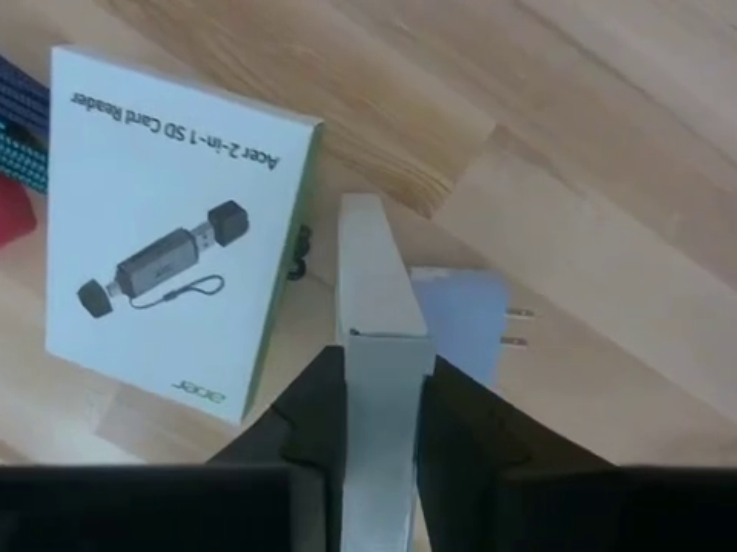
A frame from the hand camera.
the pale blue charger at (464,331) ↔ point (383,506) distance: 10 centimeters
d(point (596,105), point (654,434)): 15 centimeters
nearer of the pale blue charger at (464,331) and point (294,218): point (294,218)
d(point (614,278), point (218,397)): 16 centimeters
point (654,434) distance to camera: 23 centimeters
true distance point (77,312) to point (294,218): 9 centimeters
estimated depth of point (218,397): 18 centimeters
